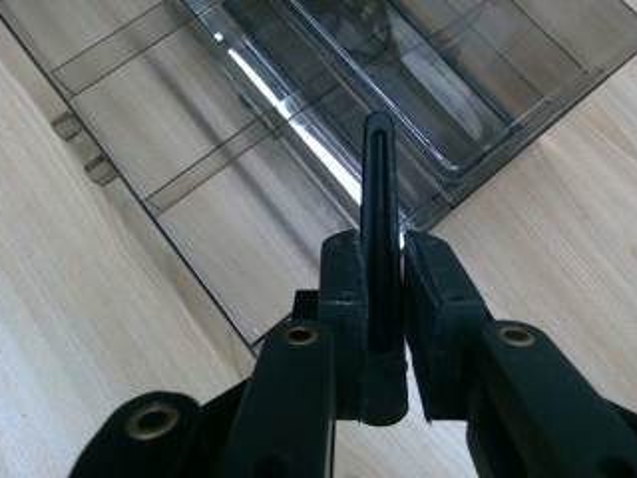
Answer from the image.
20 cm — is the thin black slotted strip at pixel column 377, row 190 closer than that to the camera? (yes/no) Yes.
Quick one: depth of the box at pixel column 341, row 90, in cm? ~28.3 cm.
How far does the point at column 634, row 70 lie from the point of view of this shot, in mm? ~296 mm.
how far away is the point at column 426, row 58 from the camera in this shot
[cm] ~28.8 cm.
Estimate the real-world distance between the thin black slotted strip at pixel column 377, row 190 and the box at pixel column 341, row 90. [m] ~0.194 m.
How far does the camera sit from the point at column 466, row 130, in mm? ~275 mm.
